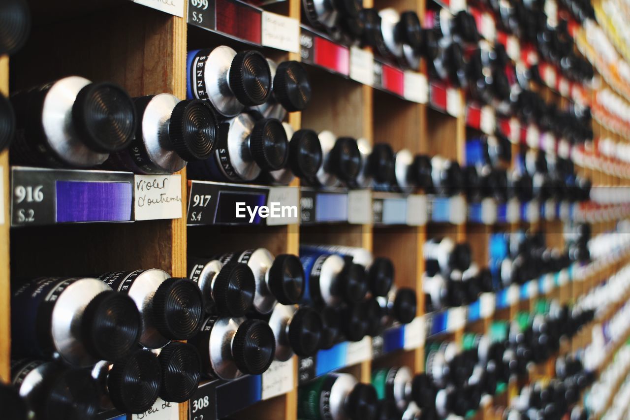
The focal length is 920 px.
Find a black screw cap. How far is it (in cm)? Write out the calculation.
Position in the image: (104, 117)
Edges: (92, 83), (115, 150)
Size in pixels = √((115 - 92)² + (150 - 83)²) = 71 px
Actual size ≈ 2.3 cm
Distance = focal length × actual size / size in pixels = 920 × 2.3 / 71 = 29.8 cm
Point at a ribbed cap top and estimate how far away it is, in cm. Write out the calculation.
Position in the image: (110, 326)
Edges: (106, 359), (115, 292)
Size in pixels = √((115 - 106)² + (359 - 292)²) = 68 px
Actual size ≈ 2.2 cm
Distance = focal length × actual size / size in pixels = 920 × 2.2 / 68 = 29.8 cm
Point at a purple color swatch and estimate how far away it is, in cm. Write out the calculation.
Position in the image: (93, 201)
Edges: (56, 201), (132, 202)
Size in pixels = √((132 - 56)² + (202 - 201)²) = 76 px
Actual size ≈ 2.6 cm
Distance = focal length × actual size / size in pixels = 920 × 2.6 / 76 = 31.5 cm
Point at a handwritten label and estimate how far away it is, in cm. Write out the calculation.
Position in the image: (157, 197)
Edges: (134, 200), (181, 194)
Size in pixels = √((181 - 134)² + (200 - 194)²) = 47 px
Actual size ≈ 1.8 cm
Distance = focal length × actual size / size in pixels = 920 × 1.8 / 47 = 35.2 cm
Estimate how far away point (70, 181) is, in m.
0.309
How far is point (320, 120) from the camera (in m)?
0.516
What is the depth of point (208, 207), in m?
0.373
